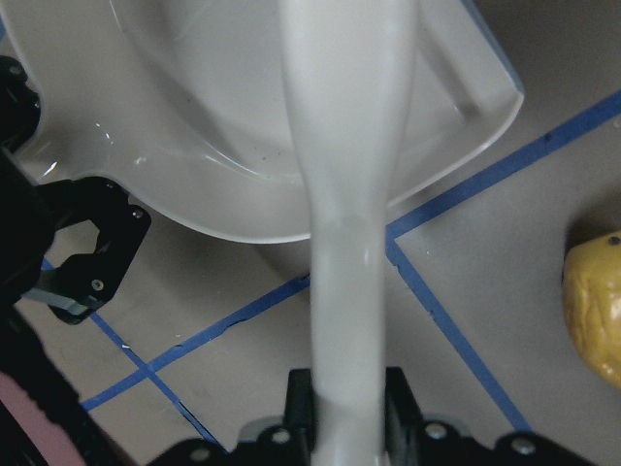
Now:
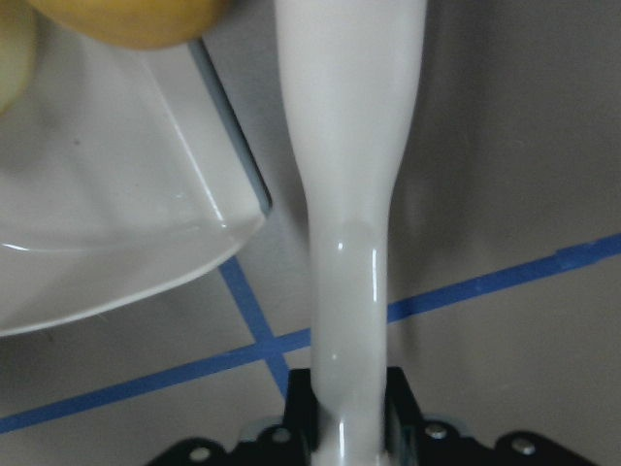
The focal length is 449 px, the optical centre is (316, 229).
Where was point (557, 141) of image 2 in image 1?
out of view
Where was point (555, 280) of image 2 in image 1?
out of view
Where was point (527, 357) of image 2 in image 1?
out of view
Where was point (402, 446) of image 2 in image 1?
on the gripper
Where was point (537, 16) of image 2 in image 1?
out of view
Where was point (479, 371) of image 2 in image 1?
out of view
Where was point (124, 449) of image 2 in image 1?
out of view
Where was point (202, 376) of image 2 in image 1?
out of view
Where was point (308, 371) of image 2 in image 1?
on the gripper
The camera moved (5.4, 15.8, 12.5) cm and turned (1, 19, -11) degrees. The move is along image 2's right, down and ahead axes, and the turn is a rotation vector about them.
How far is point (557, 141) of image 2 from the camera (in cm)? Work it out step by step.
Match in image 1: out of view, so can't triangulate
Depth ≈ 17.4 cm
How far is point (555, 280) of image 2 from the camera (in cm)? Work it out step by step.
Match in image 1: out of view, so can't triangulate
Depth ≈ 19.7 cm
